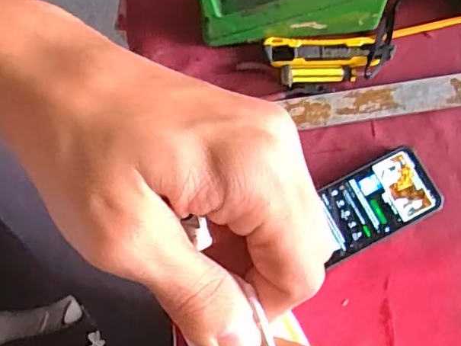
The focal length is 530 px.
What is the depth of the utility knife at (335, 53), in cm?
61.1
